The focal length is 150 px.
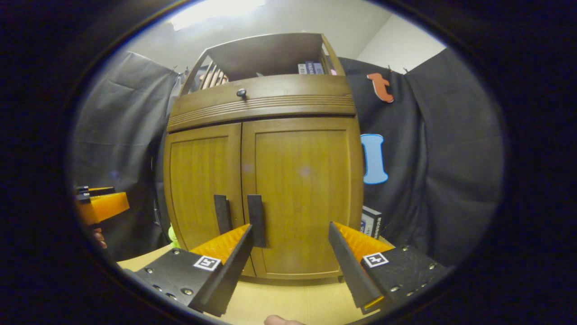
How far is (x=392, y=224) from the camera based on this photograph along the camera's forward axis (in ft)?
2.22

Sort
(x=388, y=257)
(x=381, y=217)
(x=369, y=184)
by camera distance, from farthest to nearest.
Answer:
(x=369, y=184), (x=381, y=217), (x=388, y=257)

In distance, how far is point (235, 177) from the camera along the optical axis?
0.32 m

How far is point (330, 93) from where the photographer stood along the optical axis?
31.9 cm

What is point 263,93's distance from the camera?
32.7 centimetres

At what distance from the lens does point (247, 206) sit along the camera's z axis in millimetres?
316

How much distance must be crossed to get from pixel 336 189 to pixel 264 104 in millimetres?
285

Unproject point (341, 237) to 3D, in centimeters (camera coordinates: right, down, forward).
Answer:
(4.8, 7.5, 11.3)

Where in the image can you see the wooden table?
(289, 302)

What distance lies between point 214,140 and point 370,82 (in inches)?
39.58

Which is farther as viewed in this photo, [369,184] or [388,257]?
[369,184]

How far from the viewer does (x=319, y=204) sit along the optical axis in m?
0.31

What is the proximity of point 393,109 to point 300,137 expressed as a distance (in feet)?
2.69

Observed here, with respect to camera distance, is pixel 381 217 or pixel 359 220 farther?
pixel 381 217

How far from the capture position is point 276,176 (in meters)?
0.32

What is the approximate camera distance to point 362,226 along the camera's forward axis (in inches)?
17.24

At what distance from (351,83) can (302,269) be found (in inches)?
42.68

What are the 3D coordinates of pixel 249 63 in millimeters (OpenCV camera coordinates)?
(-239, -696, 636)
